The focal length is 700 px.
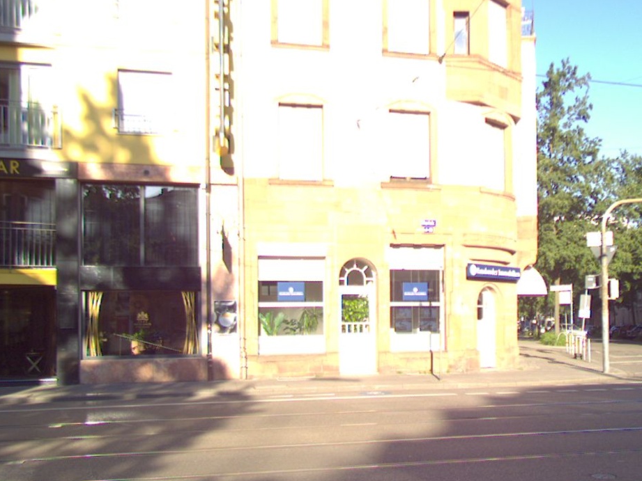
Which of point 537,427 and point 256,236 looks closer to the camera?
point 537,427

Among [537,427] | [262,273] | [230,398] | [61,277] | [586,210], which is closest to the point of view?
[537,427]

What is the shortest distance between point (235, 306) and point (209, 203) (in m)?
2.64

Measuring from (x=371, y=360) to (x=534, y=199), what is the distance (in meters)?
9.61

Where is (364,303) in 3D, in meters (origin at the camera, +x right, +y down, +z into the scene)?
(1.24, 1.73, 19.49)

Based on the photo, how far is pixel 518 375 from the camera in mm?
18644

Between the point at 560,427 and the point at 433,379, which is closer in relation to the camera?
the point at 560,427

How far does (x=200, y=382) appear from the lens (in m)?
17.6

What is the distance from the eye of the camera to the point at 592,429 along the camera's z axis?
9.03 metres

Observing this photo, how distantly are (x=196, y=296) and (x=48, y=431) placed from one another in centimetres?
805

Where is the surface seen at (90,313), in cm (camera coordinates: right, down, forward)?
(-674, 212, 2101)

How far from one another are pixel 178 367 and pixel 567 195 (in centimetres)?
4113

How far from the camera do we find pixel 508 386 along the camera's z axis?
53.6ft

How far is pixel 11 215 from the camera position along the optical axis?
1773 cm

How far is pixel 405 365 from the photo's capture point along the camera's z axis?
1841cm

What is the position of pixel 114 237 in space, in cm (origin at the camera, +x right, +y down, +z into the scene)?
(-515, -3, 1805)

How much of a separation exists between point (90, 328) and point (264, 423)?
12.2 metres

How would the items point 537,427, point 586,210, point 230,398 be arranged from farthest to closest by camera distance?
point 586,210
point 230,398
point 537,427

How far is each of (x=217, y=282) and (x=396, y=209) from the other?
16.8 feet

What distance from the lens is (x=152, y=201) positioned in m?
18.3

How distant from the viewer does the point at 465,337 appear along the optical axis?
1899 cm

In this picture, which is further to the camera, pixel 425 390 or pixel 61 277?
pixel 61 277

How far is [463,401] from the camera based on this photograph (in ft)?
42.6
